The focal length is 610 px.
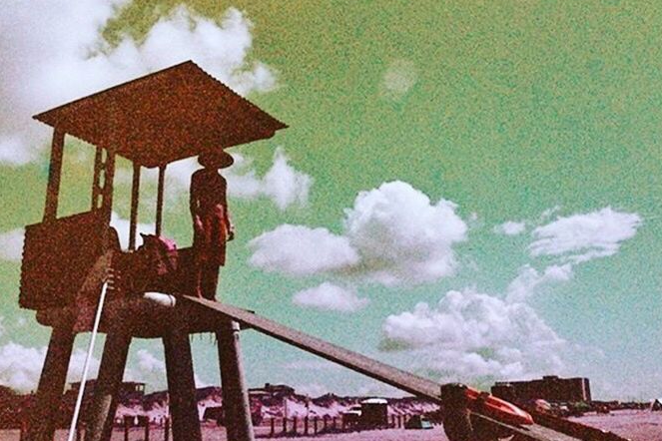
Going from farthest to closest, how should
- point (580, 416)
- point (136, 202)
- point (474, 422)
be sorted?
point (580, 416) > point (136, 202) > point (474, 422)

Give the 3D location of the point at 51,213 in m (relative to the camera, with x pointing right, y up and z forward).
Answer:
(-4.44, 0.12, 9.61)

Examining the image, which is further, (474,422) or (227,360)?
(227,360)

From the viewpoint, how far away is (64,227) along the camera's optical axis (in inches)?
359

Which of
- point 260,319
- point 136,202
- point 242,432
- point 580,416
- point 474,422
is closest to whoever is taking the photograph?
point 474,422

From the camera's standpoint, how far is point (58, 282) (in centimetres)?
891

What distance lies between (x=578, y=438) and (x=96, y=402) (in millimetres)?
6043

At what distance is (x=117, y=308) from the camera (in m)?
8.40

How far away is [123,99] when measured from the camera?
9.18 metres

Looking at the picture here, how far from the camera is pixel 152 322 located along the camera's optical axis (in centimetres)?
870

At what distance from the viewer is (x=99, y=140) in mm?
10303

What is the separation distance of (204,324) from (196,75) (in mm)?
3857

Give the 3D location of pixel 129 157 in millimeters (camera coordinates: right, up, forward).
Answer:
(-3909, 1229, 11772)

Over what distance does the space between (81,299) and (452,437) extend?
6.29 metres

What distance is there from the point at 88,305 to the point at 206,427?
58.5 meters

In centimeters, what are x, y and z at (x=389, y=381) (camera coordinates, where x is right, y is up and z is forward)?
(50, -138, 526)

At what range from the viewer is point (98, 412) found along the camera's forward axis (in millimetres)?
7952

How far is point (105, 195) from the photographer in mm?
9006

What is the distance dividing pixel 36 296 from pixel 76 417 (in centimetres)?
339

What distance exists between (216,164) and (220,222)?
1.00m

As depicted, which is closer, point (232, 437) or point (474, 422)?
point (474, 422)

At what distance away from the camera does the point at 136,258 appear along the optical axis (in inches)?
342

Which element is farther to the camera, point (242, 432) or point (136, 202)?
point (136, 202)
